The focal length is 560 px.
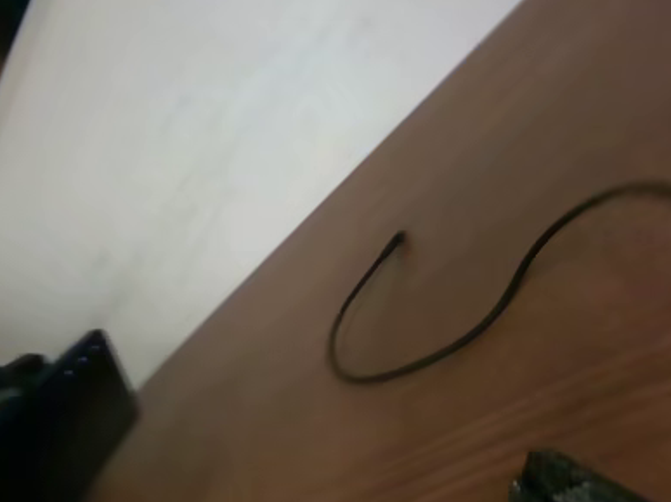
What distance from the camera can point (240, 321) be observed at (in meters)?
0.673

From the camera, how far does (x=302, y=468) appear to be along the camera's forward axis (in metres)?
0.404

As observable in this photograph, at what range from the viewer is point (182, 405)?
2.219 ft

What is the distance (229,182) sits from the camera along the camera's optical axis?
665 mm

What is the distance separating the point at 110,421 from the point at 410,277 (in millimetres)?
237

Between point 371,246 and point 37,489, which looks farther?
point 371,246

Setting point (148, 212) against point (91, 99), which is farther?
point (148, 212)

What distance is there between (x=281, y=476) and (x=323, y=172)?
35.5cm

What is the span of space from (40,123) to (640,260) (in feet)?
1.990

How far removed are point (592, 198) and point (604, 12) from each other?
0.171 m

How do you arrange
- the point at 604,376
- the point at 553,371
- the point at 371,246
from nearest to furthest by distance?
the point at 604,376 → the point at 553,371 → the point at 371,246

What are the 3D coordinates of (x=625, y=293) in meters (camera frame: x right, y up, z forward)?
(0.133, -0.020, 0.282)

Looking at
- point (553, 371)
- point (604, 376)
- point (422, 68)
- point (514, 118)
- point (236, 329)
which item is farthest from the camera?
point (236, 329)

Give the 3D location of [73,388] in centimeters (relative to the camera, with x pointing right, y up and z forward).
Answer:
(-16.5, -8.7, 33.4)

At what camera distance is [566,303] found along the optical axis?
0.304 meters

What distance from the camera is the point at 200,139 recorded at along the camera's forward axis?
631 mm

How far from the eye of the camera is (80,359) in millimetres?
347

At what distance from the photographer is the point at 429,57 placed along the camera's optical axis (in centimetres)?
57.6

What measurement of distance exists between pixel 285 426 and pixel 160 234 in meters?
0.362

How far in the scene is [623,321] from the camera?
274 mm

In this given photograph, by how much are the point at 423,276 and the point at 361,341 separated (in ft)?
0.228

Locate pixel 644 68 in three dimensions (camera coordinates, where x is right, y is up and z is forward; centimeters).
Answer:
(17.9, 10.7, 36.1)

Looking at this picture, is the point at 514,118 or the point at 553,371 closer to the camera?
the point at 553,371
